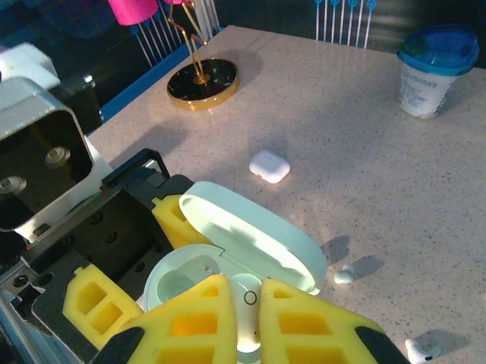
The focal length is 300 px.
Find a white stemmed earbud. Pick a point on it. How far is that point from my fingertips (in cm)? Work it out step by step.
Where the fingertips would meet: at (248, 295), depth ≈ 9.3 cm
White stemmed earbud: at (412, 352), depth ≈ 27.8 cm
Ahead = object depth - fingertip depth = 27.8 - 9.3 = 18.5 cm
Right of the fingertips ≈ 15.8 cm
Down from the fingertips ≈ 12.4 cm
Distance = √(ahead² + right² + down²) = √(18.5² + 15.8² + 12.4²) = 27.3 cm
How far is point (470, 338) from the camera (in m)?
0.287
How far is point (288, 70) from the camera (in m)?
0.615
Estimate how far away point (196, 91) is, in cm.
59.6
